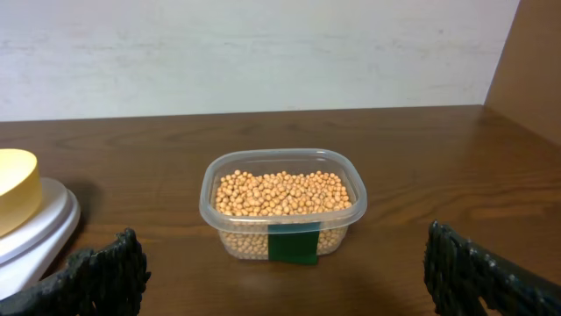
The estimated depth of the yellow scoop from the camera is 26 centimetres.
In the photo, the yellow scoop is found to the left of the gripper.
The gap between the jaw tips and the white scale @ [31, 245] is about 30 centimetres.
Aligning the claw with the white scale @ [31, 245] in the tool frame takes 24 centimetres to the left and 12 centimetres down.
